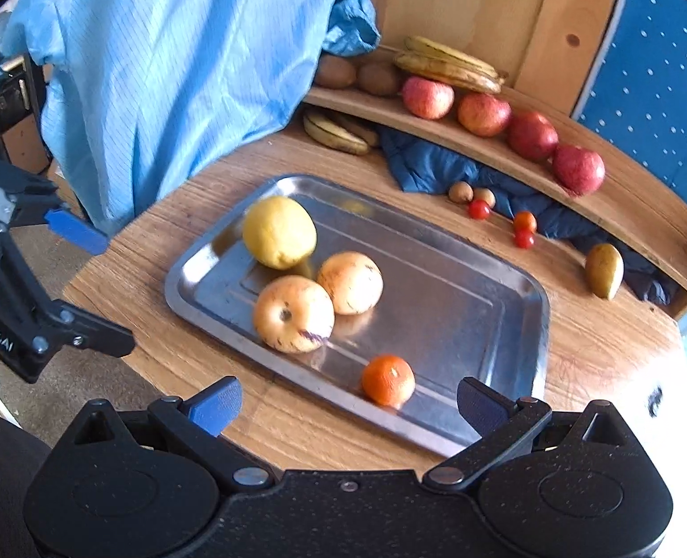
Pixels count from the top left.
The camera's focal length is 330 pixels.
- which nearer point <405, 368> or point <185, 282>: point <405, 368>
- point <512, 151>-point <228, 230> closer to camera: point <228, 230>
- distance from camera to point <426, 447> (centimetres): 18
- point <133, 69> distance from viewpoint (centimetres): 22
